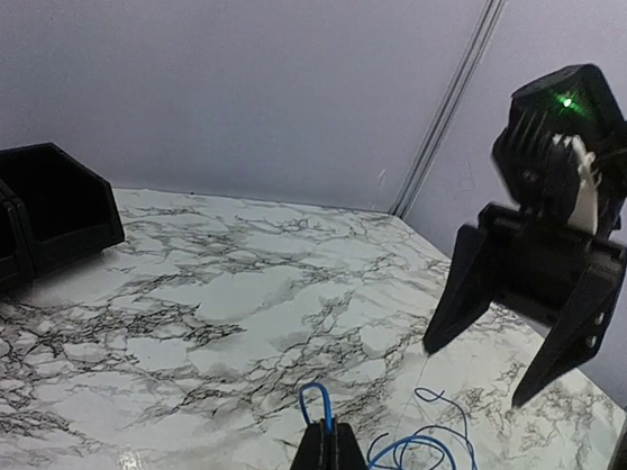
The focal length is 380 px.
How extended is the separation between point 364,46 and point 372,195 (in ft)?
1.183

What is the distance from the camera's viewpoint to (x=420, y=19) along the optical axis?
2.285 feet

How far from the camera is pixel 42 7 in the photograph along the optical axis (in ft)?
1.197

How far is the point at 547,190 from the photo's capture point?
0.155 m

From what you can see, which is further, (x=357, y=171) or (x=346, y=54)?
(x=357, y=171)

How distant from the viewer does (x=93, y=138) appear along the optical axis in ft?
1.674

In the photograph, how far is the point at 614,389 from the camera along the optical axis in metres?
0.530

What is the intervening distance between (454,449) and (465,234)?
0.799 feet

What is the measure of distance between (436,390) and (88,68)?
0.633m

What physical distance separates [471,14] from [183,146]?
2.370ft

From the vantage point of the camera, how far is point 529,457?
33.2 centimetres

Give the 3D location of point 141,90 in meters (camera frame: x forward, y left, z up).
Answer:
(0.513, 0.265, 0.221)

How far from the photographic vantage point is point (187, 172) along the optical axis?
24.77 inches

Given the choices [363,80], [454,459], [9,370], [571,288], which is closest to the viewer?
[571,288]

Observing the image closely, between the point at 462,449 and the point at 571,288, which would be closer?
the point at 571,288

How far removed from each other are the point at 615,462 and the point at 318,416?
0.445 metres

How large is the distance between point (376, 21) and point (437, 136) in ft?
1.136

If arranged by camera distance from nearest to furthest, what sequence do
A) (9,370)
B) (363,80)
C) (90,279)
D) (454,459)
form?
1. (9,370)
2. (454,459)
3. (90,279)
4. (363,80)

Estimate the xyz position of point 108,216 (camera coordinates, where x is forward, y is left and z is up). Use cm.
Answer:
(38.0, 22.8, 2.1)

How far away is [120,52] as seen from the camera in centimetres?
46.4

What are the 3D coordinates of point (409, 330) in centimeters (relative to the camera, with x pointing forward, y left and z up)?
(49.4, -13.0, -12.9)

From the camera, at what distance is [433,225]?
909mm

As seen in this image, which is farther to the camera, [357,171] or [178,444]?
[357,171]
